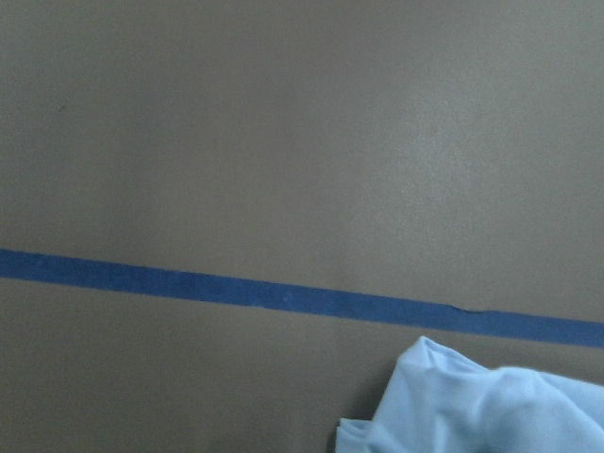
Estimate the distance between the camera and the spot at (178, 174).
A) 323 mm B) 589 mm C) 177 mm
C) 177 mm
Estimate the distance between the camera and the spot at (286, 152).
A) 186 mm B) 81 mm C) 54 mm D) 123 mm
A) 186 mm
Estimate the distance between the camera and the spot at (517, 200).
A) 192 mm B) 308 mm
A) 192 mm
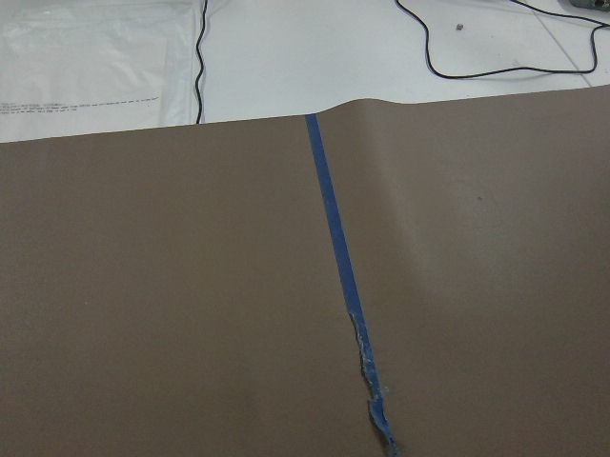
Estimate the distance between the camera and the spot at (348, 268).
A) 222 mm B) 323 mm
B) 323 mm
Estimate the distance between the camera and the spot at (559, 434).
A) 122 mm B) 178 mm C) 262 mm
C) 262 mm
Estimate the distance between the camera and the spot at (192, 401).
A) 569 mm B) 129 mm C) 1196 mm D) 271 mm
D) 271 mm
